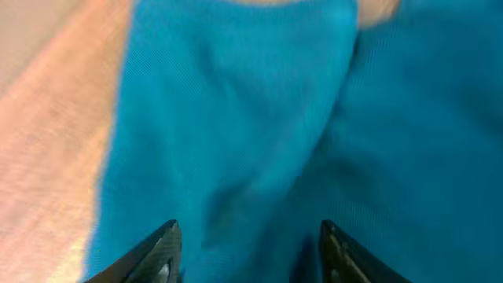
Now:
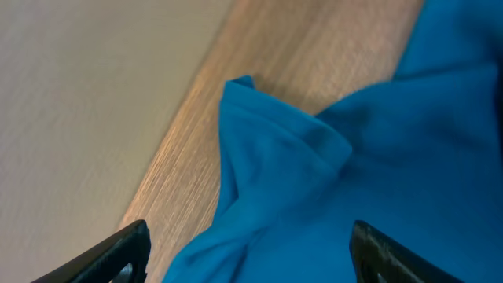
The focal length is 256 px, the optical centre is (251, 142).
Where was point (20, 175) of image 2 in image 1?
out of view
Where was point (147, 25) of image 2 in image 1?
out of view
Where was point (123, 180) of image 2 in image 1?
out of view
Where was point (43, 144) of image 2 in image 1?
out of view
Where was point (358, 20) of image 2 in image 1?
out of view
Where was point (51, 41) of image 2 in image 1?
out of view
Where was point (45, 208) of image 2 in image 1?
out of view
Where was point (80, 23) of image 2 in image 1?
out of view
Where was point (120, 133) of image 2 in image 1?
out of view
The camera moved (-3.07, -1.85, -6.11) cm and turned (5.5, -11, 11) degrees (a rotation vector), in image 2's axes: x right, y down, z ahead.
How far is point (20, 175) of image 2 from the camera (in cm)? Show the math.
In image 1: out of view, so can't triangulate
Depth by eye ≈ 19.6 cm
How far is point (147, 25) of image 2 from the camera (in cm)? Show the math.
In image 1: out of view, so can't triangulate
Depth by eye ≈ 23.8 cm
